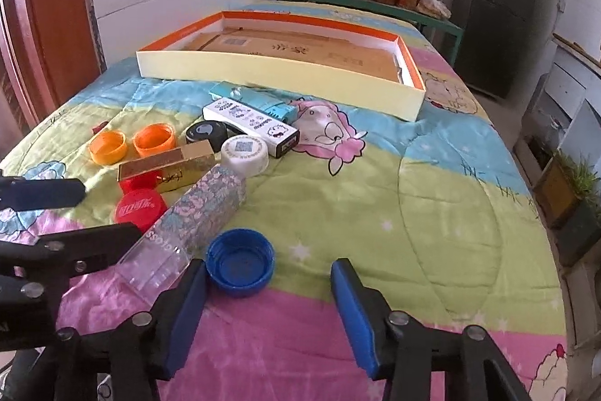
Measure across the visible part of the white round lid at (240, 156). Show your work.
Actual size ≈ 2.8 cm
Opposite edges: (221, 156), (268, 156)
Size in the image = 268 - 221 = 47 px
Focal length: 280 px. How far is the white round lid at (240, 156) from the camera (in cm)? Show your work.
Distance = focal length · actual size / size in the image = 280 · 2.8 / 47 = 16.7 cm
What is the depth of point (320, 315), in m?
0.112
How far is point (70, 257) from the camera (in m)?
0.082
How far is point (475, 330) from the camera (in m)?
0.061
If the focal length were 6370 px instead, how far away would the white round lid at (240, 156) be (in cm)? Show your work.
Distance = focal length · actual size / size in the image = 6370 · 2.8 / 47 = 379.5 cm
